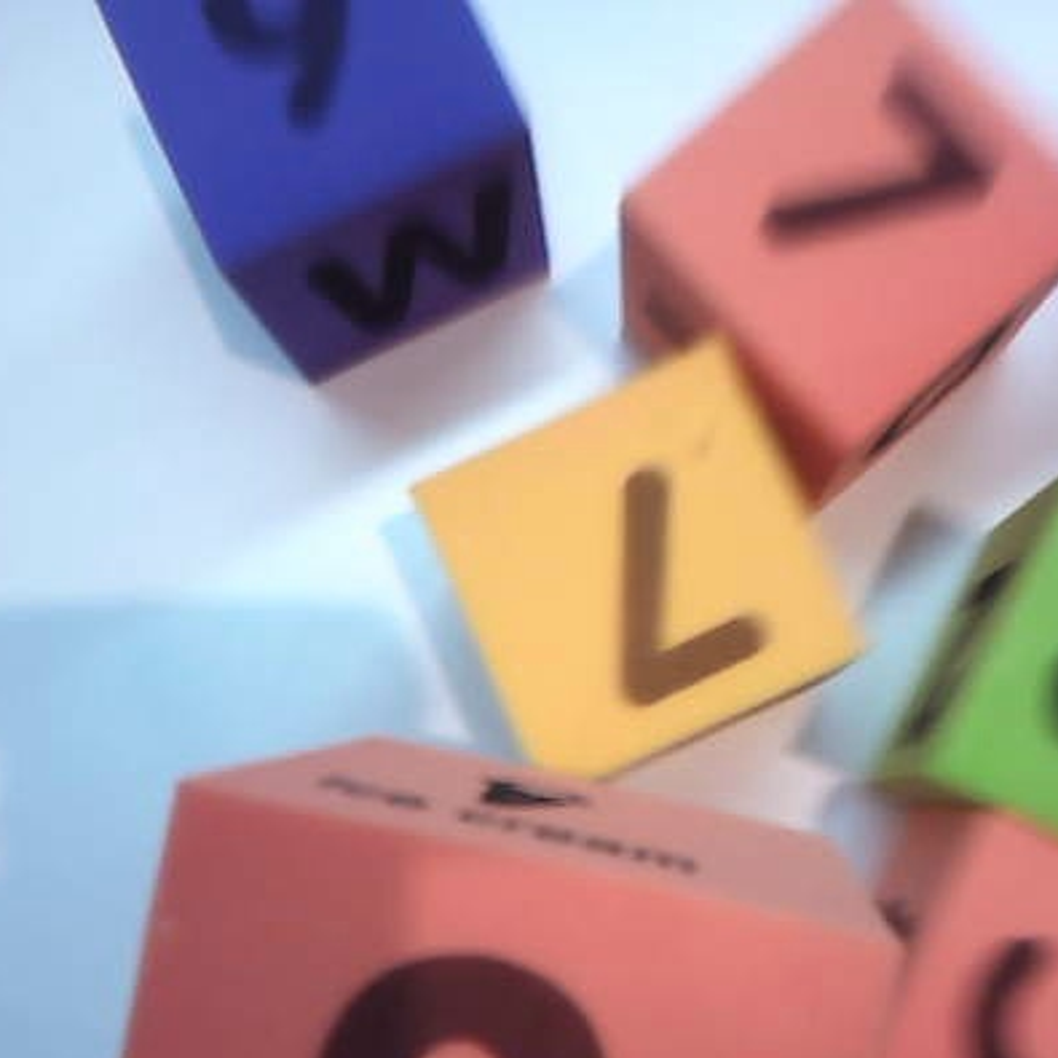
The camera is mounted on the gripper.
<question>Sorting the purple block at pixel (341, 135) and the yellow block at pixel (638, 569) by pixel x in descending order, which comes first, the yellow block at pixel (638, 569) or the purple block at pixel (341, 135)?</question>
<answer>the yellow block</answer>
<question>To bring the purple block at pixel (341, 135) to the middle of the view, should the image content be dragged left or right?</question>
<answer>right</answer>
